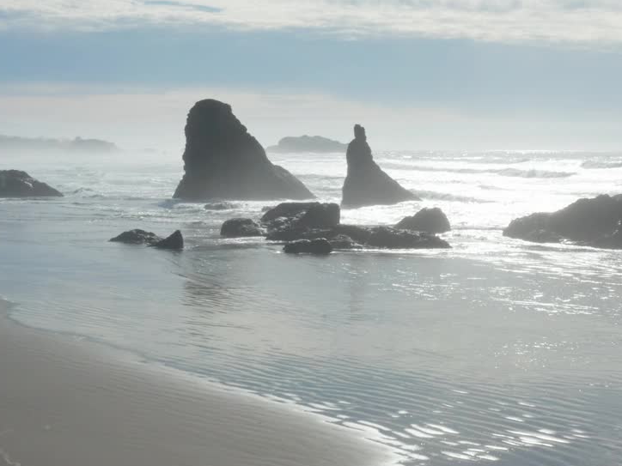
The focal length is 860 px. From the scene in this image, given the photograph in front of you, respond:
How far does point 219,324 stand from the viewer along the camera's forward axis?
1505cm

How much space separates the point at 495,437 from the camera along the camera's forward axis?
8.85 metres

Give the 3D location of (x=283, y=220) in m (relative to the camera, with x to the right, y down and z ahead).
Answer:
(-1.07, -0.48, 34.20)

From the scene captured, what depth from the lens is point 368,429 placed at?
915 cm

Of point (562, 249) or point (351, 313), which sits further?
point (562, 249)

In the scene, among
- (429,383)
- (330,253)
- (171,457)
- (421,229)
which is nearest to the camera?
(171,457)

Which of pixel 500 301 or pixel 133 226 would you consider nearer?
pixel 500 301

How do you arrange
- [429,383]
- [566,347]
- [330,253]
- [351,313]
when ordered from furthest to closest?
[330,253]
[351,313]
[566,347]
[429,383]

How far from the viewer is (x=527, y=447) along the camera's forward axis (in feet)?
28.1

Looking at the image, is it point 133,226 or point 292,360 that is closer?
point 292,360

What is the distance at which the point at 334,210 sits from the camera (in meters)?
33.9

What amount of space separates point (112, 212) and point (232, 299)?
30755mm

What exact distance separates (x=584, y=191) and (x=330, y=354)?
6238cm

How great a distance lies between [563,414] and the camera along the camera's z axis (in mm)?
9649

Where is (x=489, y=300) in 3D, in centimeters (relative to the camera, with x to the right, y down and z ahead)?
(378, 144, 1808)

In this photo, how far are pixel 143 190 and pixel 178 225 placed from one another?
105ft

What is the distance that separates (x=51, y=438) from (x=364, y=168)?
156ft

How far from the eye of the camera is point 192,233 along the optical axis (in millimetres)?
35226

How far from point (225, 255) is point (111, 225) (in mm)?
12709

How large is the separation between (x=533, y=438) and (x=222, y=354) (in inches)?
206

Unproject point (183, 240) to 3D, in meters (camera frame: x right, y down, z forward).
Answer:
(-4.49, 0.27, 30.42)

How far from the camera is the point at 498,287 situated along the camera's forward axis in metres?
20.1

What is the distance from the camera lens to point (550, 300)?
18057mm
